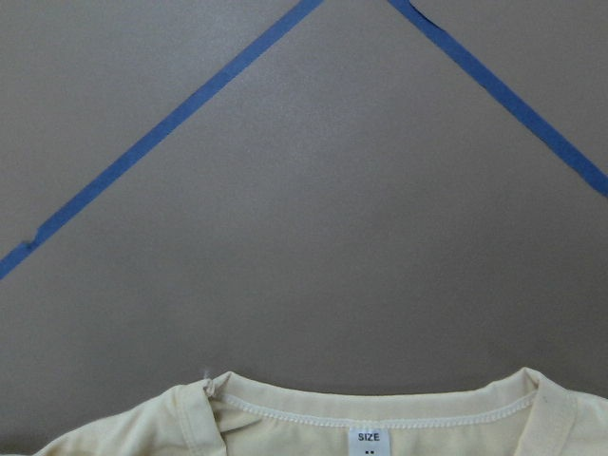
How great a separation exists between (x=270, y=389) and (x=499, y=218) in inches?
5.99

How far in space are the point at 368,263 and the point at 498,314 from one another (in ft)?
0.233

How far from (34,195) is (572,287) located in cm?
31.3

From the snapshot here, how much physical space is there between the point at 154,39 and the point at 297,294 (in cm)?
18.7

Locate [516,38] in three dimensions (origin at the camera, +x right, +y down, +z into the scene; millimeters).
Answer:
(120, -107, 250)

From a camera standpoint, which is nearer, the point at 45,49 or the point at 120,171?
the point at 120,171

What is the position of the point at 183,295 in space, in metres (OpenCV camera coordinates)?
(-0.069, 0.039, 0.249)

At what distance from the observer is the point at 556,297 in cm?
22.3

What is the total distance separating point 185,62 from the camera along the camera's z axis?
276 millimetres

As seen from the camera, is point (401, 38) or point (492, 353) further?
point (401, 38)

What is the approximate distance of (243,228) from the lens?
0.252 metres

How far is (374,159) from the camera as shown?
24.9 cm

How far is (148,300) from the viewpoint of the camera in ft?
0.825

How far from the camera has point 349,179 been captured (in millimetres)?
249

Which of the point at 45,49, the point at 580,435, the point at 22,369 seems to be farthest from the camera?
the point at 45,49

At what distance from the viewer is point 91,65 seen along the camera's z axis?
0.935 feet

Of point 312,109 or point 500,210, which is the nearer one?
point 500,210

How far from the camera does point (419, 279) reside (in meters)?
0.234

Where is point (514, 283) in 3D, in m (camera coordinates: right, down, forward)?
(0.108, 0.030, 0.227)

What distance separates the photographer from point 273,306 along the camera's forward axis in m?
0.242

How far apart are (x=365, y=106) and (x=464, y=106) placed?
5.5cm

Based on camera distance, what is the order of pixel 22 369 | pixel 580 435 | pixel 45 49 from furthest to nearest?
pixel 45 49, pixel 22 369, pixel 580 435

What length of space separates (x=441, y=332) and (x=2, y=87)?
31.6 centimetres
